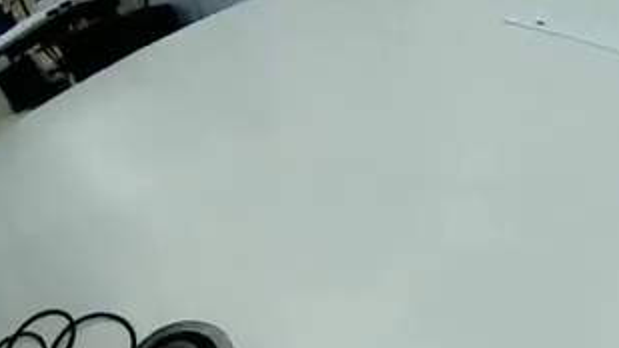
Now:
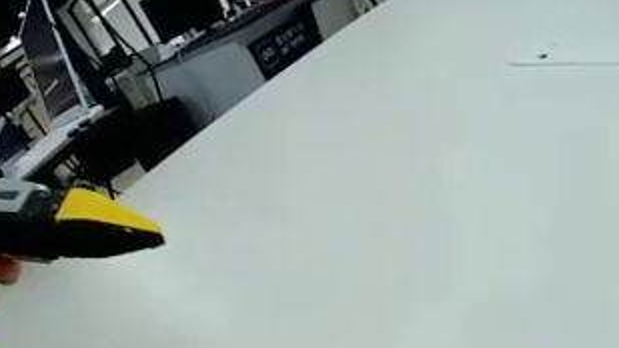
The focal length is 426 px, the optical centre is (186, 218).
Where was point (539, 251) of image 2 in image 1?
[504, 192]
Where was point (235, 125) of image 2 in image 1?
[219, 27]
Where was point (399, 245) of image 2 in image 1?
[358, 156]
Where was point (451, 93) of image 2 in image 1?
[443, 35]
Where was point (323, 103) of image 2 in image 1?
[312, 21]
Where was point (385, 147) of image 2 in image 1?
[364, 68]
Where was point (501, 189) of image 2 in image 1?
[475, 127]
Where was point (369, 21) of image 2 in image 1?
out of view
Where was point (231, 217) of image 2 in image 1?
[195, 108]
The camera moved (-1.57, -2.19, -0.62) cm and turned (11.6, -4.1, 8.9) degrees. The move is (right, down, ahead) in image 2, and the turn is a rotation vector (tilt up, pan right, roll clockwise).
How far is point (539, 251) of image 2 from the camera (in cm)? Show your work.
Same point in image 1: (504, 192)
Lens distortion: too large to triangulate
Depth by eye ≈ 16.3 cm
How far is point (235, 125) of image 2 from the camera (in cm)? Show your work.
Same point in image 1: (219, 27)
Lens distortion: too large to triangulate
Depth by eye ≈ 60.9 cm
